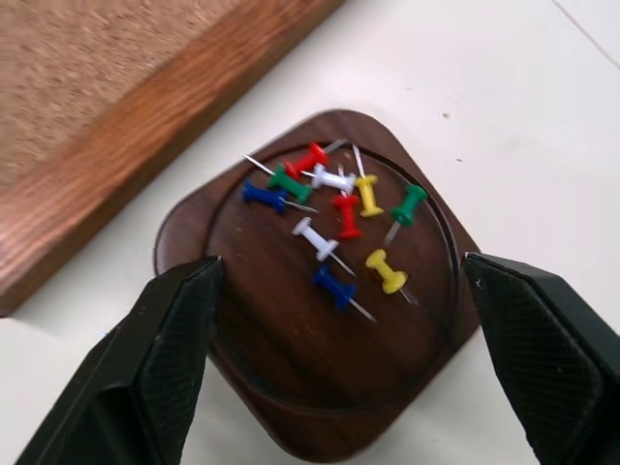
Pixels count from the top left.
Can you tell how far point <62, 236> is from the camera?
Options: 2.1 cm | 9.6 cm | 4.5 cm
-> 9.6 cm
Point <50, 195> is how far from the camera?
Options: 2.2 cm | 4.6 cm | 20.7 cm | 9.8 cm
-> 9.8 cm
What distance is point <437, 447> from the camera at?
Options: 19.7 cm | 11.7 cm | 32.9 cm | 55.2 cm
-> 11.7 cm
